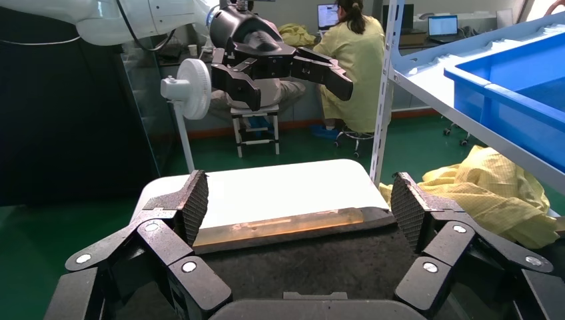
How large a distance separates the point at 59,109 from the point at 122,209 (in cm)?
73.3

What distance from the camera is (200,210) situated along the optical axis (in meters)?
0.138

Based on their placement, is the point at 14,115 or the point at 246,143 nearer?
the point at 14,115

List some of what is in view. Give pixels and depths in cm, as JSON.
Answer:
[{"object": "black container", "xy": [320, 267], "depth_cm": 49.9}]

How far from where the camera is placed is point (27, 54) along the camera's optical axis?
4.733 ft

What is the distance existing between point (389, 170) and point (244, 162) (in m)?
1.168

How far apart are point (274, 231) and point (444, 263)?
1.644 ft

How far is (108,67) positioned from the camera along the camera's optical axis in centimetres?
153.2

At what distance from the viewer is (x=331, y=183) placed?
0.738 m

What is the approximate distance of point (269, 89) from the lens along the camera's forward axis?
7.007 feet

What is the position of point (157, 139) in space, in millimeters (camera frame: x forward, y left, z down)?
(2203, 966, -185)

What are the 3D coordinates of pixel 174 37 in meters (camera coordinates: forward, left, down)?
(2.667, 1.012, -1.160)

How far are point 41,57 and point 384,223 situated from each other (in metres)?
1.807

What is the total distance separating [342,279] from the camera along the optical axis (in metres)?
0.481

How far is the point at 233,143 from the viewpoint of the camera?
2703 mm

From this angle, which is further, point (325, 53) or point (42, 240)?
point (325, 53)

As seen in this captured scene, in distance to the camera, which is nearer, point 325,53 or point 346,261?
point 346,261

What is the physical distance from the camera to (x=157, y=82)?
231.4 cm
